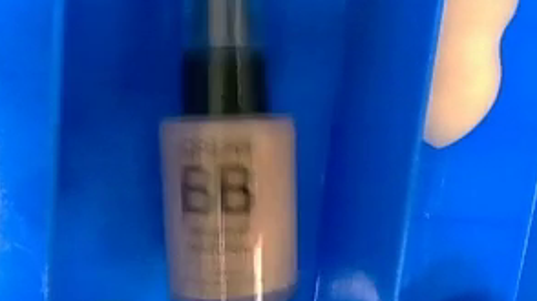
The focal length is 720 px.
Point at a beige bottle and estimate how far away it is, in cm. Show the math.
Pixel: (229, 154)
Edges: (161, 133), (292, 131)
Size in pixels = √((292 − 161)² + (133 − 131)²) = 131 px
Actual size ≈ 3.3 cm
Depth = focal length × actual size ÷ size in pixels = 720 × 3.3 ÷ 131 = 18.1 cm
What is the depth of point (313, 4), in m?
0.209
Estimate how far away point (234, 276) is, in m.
0.184
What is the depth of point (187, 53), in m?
0.191
